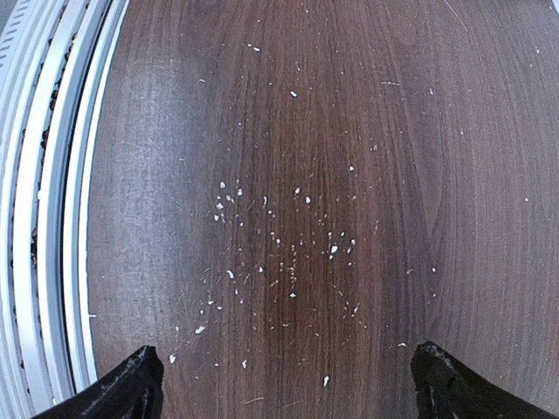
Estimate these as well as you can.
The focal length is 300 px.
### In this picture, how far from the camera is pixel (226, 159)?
Close to 20.7 cm.

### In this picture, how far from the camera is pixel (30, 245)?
Close to 17.8 cm.

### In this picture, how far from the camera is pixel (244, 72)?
Close to 21.5 cm.

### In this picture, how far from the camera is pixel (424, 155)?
Close to 22.9 cm.

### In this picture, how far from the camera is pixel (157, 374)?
Close to 8.9 cm.

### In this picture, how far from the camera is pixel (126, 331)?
Close to 18.5 cm.

